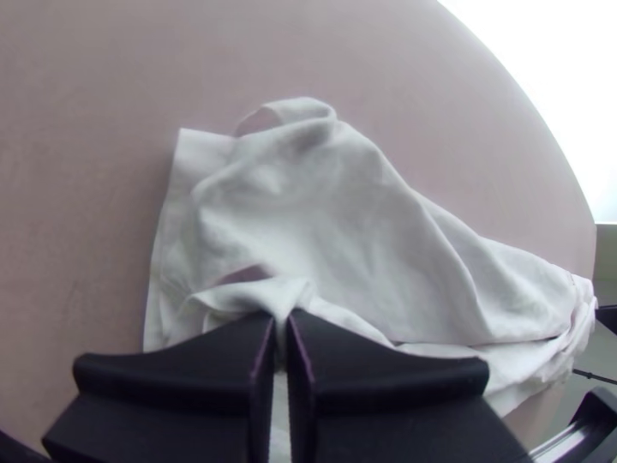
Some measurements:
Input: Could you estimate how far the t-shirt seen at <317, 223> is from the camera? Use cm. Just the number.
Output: 14.2
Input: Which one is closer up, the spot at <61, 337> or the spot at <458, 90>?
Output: spot at <61, 337>
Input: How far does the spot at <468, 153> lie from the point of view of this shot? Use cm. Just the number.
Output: 22.1
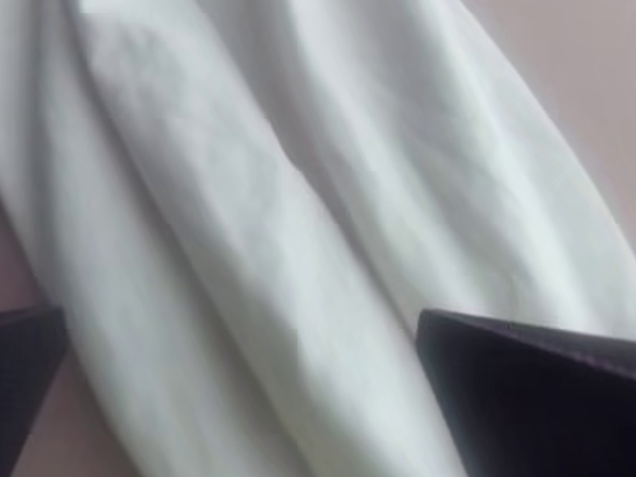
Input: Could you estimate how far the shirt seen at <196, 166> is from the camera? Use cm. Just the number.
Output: 18.8
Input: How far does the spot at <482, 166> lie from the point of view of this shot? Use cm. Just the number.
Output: 19.2
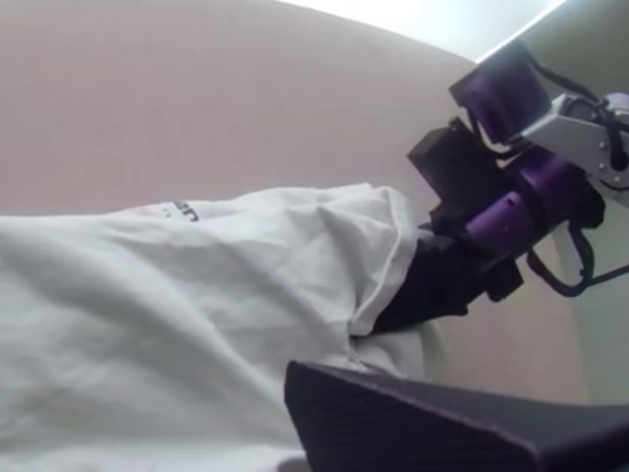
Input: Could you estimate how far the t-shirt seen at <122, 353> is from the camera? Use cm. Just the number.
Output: 19.8
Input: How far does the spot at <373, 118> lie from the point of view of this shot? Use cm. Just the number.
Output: 51.8
